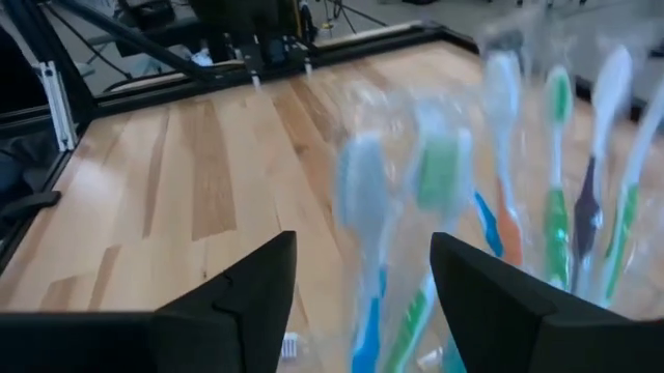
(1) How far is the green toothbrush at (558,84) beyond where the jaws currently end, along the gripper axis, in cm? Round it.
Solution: 9
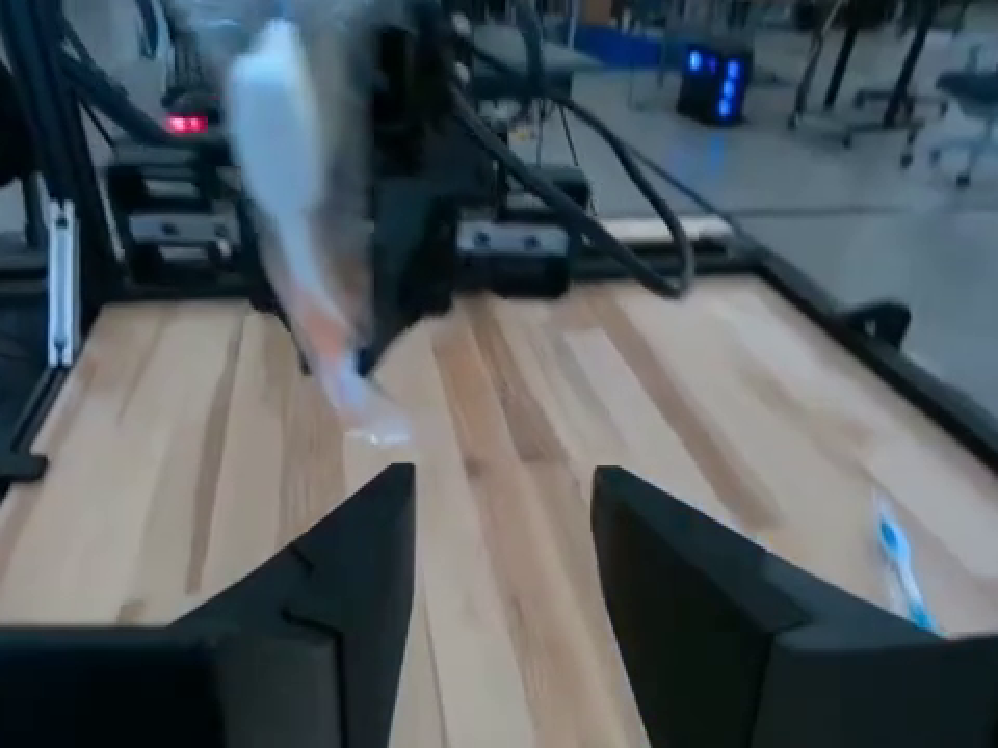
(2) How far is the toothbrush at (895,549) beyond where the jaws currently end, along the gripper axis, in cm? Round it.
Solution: 28
